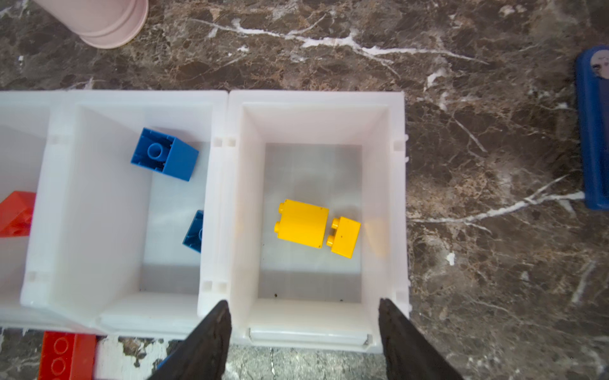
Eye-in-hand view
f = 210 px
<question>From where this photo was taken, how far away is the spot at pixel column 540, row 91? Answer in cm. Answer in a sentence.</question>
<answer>Relative to the camera, the spot at pixel column 540, row 91 sits at a depth of 21.8 centimeters.</answer>
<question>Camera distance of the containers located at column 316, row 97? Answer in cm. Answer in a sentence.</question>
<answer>The depth of the containers located at column 316, row 97 is 14.5 centimeters.</answer>
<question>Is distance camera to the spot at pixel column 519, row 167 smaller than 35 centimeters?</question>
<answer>Yes.</answer>
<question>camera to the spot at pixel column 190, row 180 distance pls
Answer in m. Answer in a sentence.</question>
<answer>The spot at pixel column 190, row 180 appears at a camera distance of 0.222 meters.</answer>
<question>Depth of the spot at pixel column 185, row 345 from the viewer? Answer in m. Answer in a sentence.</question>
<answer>The camera sees the spot at pixel column 185, row 345 at a depth of 0.069 meters.</answer>
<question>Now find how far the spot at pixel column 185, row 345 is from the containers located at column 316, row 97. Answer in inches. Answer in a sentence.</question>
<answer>The Euclidean distance from the containers located at column 316, row 97 to the spot at pixel column 185, row 345 measures 5.5 inches.</answer>
